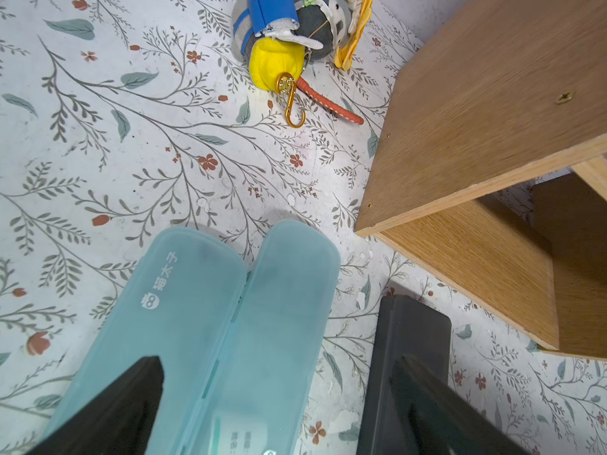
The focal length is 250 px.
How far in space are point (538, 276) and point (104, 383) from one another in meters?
0.47

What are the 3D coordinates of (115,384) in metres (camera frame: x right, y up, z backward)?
(-0.056, -0.044, -0.072)

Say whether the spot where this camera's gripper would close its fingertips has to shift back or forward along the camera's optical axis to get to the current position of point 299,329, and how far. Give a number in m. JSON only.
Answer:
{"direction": "forward", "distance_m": 0.108}

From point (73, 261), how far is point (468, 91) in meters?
0.32

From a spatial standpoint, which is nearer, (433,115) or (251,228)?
(251,228)

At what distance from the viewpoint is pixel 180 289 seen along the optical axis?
17.0cm

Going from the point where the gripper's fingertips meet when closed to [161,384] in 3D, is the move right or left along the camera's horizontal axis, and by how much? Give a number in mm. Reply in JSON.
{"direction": "left", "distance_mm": 46}

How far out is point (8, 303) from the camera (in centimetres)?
14.2

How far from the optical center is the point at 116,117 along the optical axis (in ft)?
0.64

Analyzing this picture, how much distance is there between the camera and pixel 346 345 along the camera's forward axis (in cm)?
23.6

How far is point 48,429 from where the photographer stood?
5.13 inches

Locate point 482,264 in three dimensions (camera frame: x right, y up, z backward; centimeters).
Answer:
(20.6, -4.1, -31.4)

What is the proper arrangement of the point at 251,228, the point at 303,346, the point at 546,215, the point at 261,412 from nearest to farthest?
the point at 261,412
the point at 303,346
the point at 251,228
the point at 546,215

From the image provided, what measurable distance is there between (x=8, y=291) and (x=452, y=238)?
384mm

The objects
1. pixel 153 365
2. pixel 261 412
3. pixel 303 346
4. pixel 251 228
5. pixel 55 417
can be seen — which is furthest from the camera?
pixel 251 228

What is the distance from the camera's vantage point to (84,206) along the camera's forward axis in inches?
6.72

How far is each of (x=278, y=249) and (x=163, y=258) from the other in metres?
0.09

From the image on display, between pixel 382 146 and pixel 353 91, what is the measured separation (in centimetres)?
7.8

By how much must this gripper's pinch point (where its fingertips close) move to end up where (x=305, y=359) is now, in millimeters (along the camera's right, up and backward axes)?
(8, -46, -103)

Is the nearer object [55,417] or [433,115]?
[55,417]

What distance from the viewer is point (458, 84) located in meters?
0.23

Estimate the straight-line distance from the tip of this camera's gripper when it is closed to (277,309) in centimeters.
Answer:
11.2

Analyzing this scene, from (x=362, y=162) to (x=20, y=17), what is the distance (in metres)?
0.32

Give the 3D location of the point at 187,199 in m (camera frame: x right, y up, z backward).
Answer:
(-0.096, 0.022, -0.204)

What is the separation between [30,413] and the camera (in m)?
0.14

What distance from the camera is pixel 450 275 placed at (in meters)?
0.29

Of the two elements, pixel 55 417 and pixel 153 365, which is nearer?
pixel 153 365
